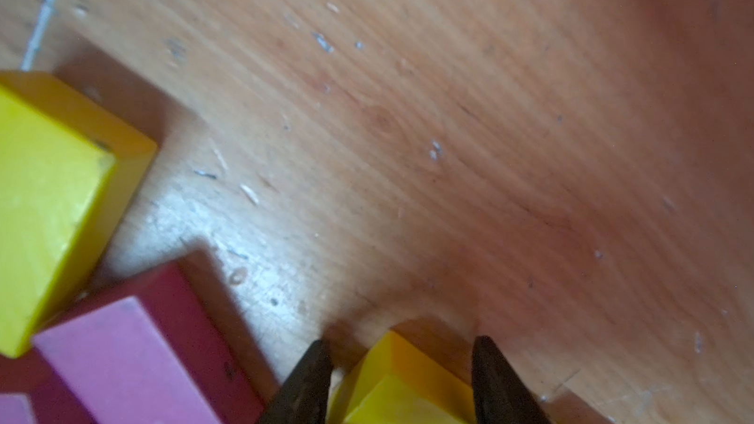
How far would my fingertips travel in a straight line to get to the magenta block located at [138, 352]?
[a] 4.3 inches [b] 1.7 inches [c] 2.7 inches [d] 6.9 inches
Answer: [c]
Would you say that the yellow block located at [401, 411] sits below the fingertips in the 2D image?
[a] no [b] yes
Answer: [b]
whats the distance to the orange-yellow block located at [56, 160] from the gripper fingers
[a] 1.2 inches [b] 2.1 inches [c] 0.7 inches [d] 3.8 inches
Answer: [d]
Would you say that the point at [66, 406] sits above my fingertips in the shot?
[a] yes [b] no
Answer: [b]
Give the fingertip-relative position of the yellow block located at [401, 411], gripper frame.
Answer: 0.0 inches left, then 0.1 inches down, then 0.5 inches back.
